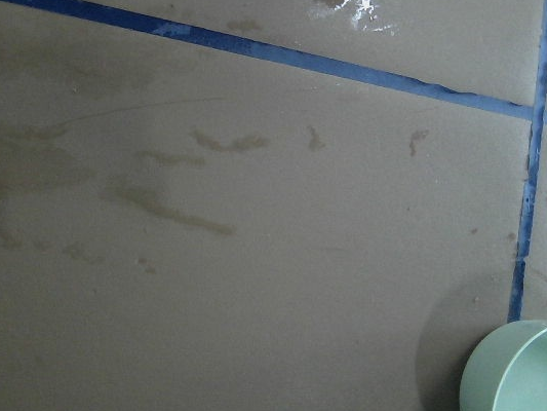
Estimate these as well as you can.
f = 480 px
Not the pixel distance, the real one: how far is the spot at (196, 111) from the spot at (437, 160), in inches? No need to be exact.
That's roughly 6 in.

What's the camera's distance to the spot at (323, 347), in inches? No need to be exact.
12 in.

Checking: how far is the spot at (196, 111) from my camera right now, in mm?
Roughly 276 mm.

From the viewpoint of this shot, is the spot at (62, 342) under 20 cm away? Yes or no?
no

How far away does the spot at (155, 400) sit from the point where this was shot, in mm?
I'd say 273 mm.

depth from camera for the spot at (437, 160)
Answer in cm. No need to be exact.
32 cm or so.

